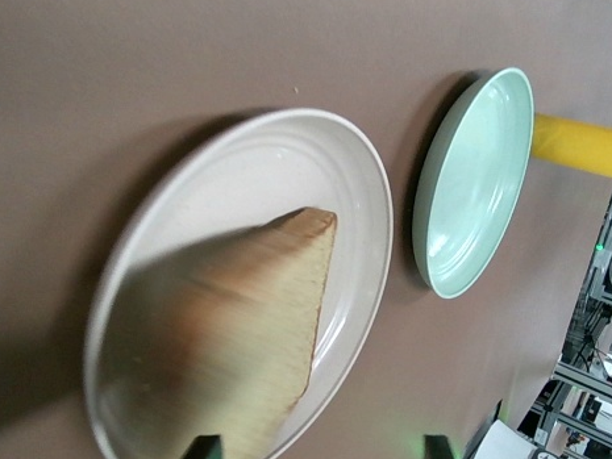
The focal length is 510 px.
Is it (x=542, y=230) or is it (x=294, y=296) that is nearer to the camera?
(x=294, y=296)

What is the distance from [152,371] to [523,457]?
0.851 metres

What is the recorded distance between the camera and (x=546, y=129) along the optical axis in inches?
22.13

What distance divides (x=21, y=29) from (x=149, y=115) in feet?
0.162

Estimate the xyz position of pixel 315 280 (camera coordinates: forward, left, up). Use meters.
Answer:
(0.205, -0.004, -0.021)

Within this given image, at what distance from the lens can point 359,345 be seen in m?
0.344

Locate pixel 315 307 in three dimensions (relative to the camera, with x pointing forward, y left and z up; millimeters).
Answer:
(210, -4, -32)

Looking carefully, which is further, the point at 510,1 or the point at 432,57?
the point at 510,1

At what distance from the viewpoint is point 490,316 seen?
686 millimetres

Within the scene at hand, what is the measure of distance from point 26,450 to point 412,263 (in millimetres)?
306

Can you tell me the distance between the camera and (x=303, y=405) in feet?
1.039

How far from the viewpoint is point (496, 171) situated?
492 millimetres

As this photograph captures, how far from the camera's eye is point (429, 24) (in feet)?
1.100

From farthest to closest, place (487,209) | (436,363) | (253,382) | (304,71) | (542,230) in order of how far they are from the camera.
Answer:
1. (542,230)
2. (436,363)
3. (487,209)
4. (304,71)
5. (253,382)

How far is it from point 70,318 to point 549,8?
20.08 inches

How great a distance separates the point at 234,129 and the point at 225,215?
0.041 meters

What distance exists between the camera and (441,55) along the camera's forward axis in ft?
1.180

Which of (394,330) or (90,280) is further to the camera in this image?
(394,330)

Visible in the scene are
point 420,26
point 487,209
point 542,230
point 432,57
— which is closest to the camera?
point 420,26

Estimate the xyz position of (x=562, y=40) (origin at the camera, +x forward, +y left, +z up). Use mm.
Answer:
(560, -288, 213)

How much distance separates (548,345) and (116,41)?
129.8 cm

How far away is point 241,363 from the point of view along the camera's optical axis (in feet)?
0.632

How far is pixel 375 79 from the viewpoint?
30.8cm
